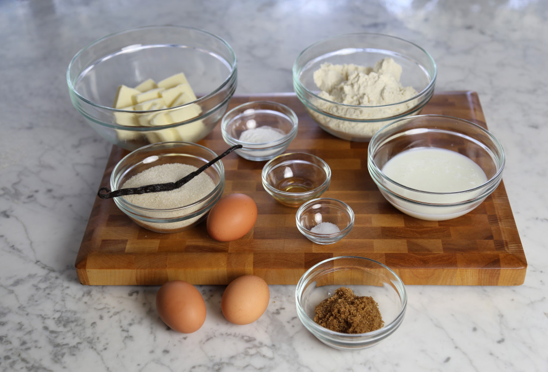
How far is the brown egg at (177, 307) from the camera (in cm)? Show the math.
Edge pixels: (181, 281), (181, 333)
True span ≈ 5.1 cm
Span in the image = 333 - 281 = 52 px
Focal length ≈ 660 px
Depth = focal length * true span / span in the image = 660 * 5.1 / 52 = 64.7 cm
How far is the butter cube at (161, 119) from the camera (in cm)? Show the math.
Edge pixels: (150, 122), (171, 118)
True span ≈ 2.5 cm
Span in the image = sqrt((171 - 150)^2 + (122 - 118)^2) = 21 px
Depth = focal length * true span / span in the image = 660 * 2.5 / 21 = 78.6 cm
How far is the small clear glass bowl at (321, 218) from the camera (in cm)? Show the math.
Edge pixels: (295, 221), (354, 221)
True span ≈ 6.6 cm
Span in the image = 354 - 295 = 59 px
Depth = focal length * true span / span in the image = 660 * 6.6 / 59 = 73.8 cm
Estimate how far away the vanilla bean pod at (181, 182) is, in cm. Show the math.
Edge pixels: (97, 194), (241, 148)
True span ≈ 16.5 cm
Span in the image = sqrt((241 - 97)^2 + (194 - 148)^2) = 151 px
Depth = focal length * true span / span in the image = 660 * 16.5 / 151 = 72.1 cm
